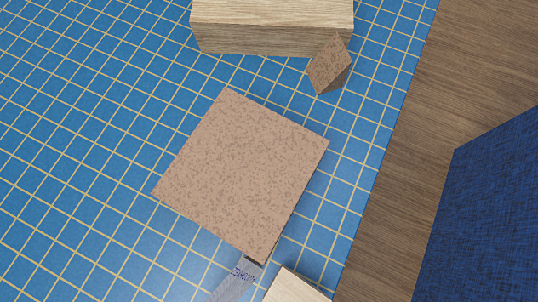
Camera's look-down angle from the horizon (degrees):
74°
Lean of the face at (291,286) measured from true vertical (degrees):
90°
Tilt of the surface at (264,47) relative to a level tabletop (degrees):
90°
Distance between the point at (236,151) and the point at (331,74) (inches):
6.8 in
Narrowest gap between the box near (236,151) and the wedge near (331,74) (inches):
3.1 in
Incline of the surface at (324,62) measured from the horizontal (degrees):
61°
